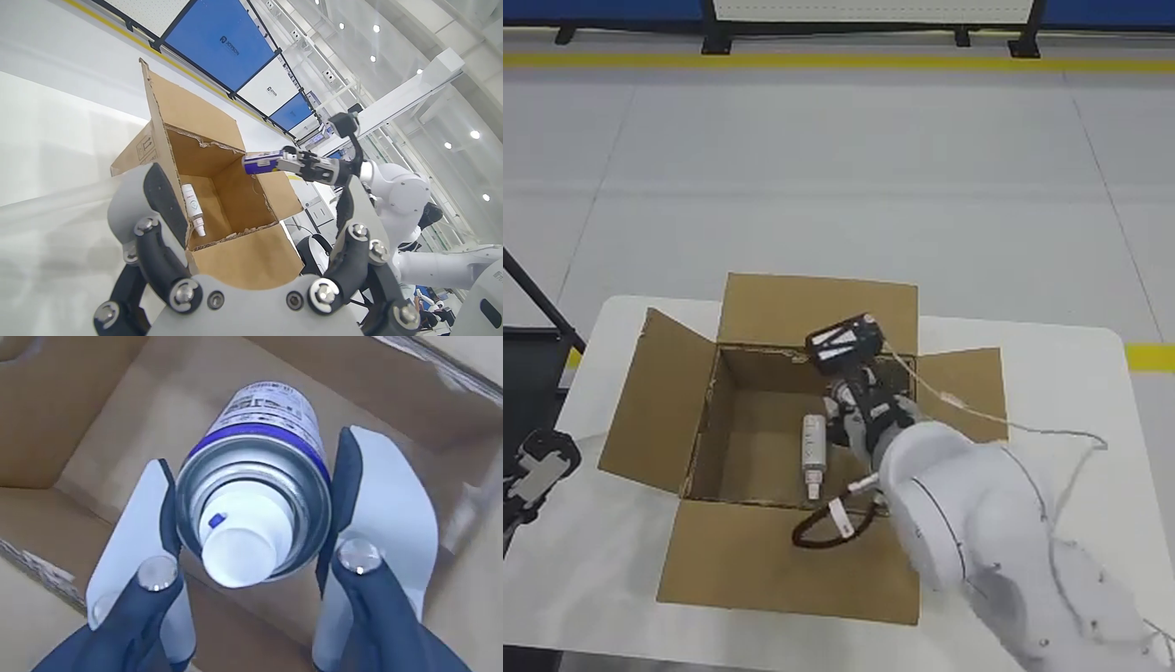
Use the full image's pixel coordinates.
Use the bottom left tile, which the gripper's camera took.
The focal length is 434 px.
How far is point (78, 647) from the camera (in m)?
0.08
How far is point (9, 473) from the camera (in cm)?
33.7
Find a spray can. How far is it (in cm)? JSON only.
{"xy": [257, 474], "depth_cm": 9.8}
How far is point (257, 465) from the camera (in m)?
0.10
